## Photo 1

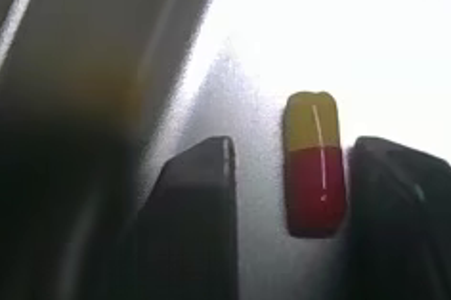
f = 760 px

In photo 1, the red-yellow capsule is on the right.
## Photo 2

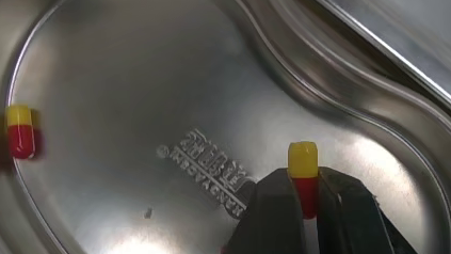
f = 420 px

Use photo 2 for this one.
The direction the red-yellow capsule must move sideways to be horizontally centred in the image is right.
